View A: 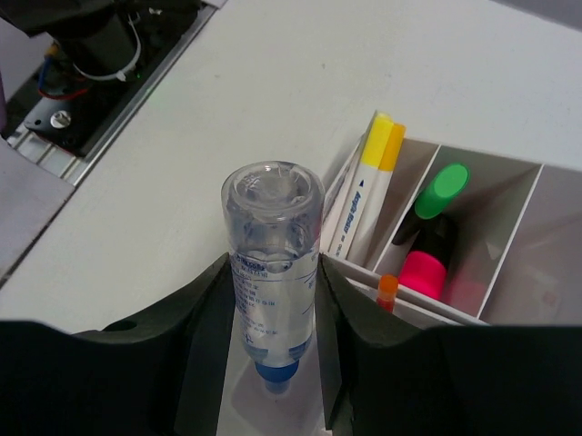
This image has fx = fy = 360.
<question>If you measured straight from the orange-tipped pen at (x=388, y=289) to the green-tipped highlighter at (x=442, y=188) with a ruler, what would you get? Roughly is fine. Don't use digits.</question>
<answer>six centimetres</answer>
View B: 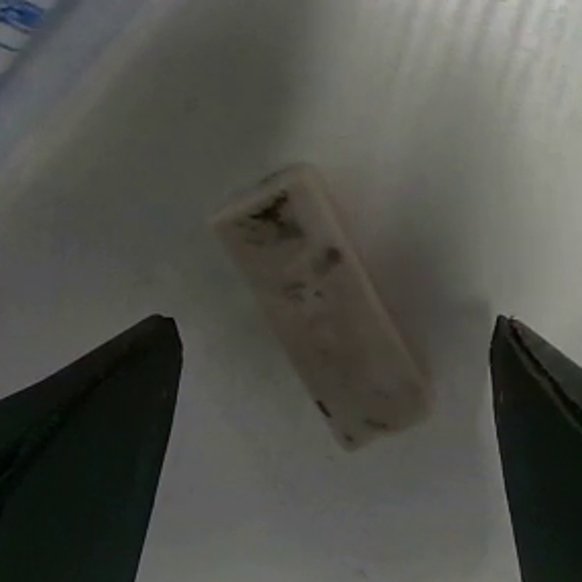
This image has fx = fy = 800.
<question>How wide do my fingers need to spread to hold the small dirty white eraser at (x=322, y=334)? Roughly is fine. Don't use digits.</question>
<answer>two centimetres</answer>
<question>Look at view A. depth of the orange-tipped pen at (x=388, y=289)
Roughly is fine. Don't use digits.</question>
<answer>eighteen centimetres</answer>
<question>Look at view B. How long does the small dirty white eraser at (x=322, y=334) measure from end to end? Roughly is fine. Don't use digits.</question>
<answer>five centimetres</answer>
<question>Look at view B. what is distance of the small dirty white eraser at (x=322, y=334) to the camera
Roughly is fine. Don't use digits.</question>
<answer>fifteen centimetres</answer>
